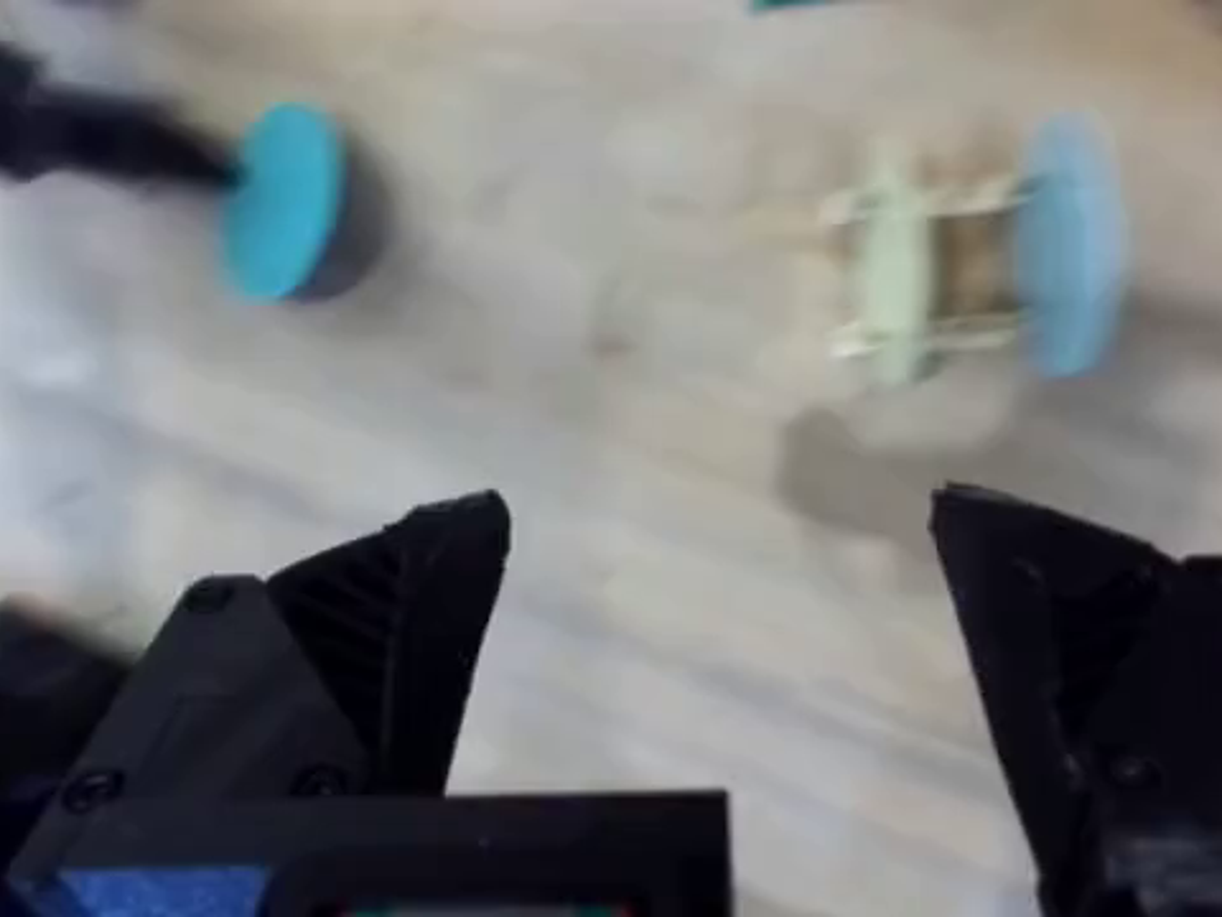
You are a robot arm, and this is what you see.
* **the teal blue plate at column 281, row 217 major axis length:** 4.4 inches
